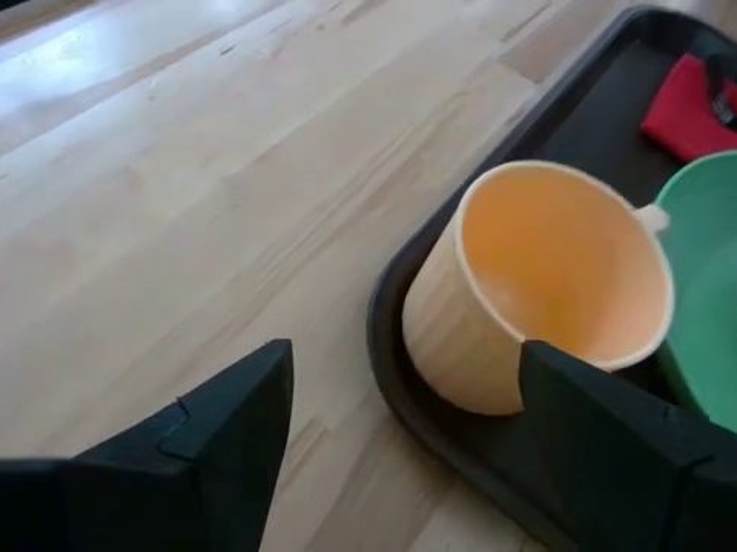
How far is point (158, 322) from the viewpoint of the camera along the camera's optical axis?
0.761ft

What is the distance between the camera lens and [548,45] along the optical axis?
403 mm

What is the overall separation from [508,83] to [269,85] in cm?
17.6

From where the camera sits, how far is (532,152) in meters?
0.327

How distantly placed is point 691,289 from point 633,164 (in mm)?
101

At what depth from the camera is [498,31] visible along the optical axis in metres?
0.397

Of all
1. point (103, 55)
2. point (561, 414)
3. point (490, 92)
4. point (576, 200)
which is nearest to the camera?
point (561, 414)

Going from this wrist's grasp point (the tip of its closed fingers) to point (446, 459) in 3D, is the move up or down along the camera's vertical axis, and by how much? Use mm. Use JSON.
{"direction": "down", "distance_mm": 58}

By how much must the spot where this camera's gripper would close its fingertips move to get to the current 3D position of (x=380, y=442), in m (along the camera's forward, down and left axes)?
(0.118, 0.056, 0.005)

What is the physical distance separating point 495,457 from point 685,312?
15.1 centimetres

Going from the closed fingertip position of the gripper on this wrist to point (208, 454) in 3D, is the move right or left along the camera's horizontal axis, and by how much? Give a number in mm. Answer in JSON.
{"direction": "left", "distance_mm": 31}

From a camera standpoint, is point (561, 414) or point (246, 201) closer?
point (561, 414)

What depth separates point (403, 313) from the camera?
0.238 m

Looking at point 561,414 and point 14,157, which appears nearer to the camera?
point 561,414

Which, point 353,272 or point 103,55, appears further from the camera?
point 103,55

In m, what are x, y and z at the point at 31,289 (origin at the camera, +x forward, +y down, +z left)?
(0.227, 0.006, 0.155)

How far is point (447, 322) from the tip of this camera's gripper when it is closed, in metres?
0.083

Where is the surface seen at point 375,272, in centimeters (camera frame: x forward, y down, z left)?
(26.9, -0.2, -0.4)

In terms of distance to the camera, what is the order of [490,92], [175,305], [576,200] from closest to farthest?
[576,200]
[175,305]
[490,92]

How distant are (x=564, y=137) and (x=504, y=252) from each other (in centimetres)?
15.0

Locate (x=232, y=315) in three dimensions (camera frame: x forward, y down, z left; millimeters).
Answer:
(241, 19, 66)

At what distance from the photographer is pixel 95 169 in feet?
0.865

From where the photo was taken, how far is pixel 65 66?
0.959ft

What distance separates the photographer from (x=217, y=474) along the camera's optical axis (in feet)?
0.218

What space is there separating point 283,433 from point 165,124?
24.4cm

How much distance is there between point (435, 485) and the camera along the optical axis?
0.223 meters

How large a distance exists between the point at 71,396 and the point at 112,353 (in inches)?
0.93
